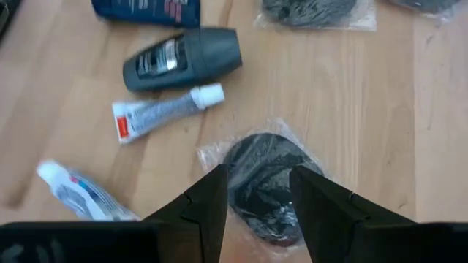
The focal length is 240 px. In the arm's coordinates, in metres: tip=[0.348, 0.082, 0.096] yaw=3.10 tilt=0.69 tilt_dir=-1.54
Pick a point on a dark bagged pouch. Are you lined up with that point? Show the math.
Dark bagged pouch: at (265, 185)
Spot straight below the gripper: (254, 190)
Offset right in the image ≈ 0.008 m
Offset up in the image ≈ 0.004 m
Image right, in the arm's axes = (cos(yaw), sin(yaw)) = (cos(3.10), sin(3.10)) = (-0.999, 0.042)
Image up, in the arm's axes = (-sin(yaw), cos(yaw)) = (-0.042, -0.999)
Move = offset right × image right + offset up × image up = 0.008 × (-0.999, 0.042) + 0.004 × (-0.042, -0.999) = (-0.008, -0.004) m
New position = tip + move = (0.348, 0.082) + (-0.008, -0.004) = (0.340, 0.078) m
Distance to move = √((-0.008)² + (-0.004)²) = 0.009 m
Lined up (within 0.02 m)? 0.009 < 0.02, so yes
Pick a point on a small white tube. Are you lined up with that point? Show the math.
Small white tube: at (164, 112)
Spot straight below the gripper: (254, 190)
Offset right in the image ≈ -0.073 m
Offset up in the image ≈ 0.061 m
Image right, in the arm's axes = (cos(yaw), sin(yaw)) = (cos(3.10), sin(3.10)) = (-0.999, 0.042)
Image up, in the arm's axes = (-sin(yaw), cos(yaw)) = (-0.042, -0.999)
Move = offset right × image right + offset up × image up = -0.073 × (-0.999, 0.042) + 0.061 × (-0.042, -0.999) = (0.070, -0.064) m
New position = tip + move = (0.348, 0.082) + (0.070, -0.064) = (0.418, 0.018) m
Distance to move = √(0.070² + (-0.064)²) = 0.095 m
Lined up (within 0.02 m)? 0.095 ≥ 0.02, so no
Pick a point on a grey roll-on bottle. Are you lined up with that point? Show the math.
Grey roll-on bottle: at (183, 57)
Spot straight below the gripper: (254, 190)
Offset right in the image ≈ -0.055 m
Offset up in the image ≈ 0.102 m
Image right, in the arm's axes = (cos(yaw), sin(yaw)) = (cos(3.10), sin(3.10)) = (-0.999, 0.042)
Image up, in the arm's axes = (-sin(yaw), cos(yaw)) = (-0.042, -0.999)
Move = offset right × image right + offset up × image up = -0.055 × (-0.999, 0.042) + 0.102 × (-0.042, -0.999) = (0.051, -0.104) m
New position = tip + move = (0.348, 0.082) + (0.051, -0.104) = (0.399, -0.022) m
Distance to move = √(0.051² + (-0.104)²) = 0.116 m
Lined up (within 0.02 m)? 0.116 ≥ 0.02, so no
